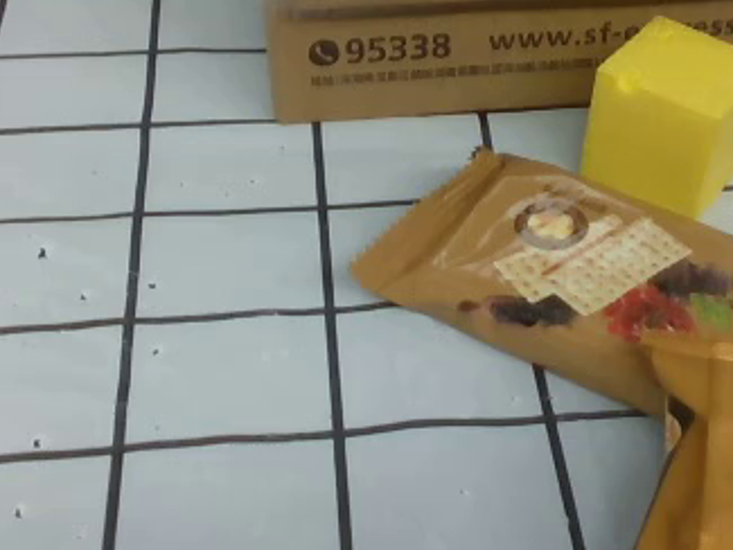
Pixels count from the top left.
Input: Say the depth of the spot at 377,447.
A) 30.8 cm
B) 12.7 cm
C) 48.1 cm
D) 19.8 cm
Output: A
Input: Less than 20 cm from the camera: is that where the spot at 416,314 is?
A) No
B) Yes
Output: A
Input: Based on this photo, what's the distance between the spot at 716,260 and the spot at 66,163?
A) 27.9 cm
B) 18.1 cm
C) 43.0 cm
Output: B
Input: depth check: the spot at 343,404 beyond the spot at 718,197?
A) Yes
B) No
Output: B
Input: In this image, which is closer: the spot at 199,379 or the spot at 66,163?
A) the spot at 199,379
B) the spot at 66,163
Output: A
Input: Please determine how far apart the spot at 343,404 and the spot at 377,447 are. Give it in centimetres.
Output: 1.6 cm.
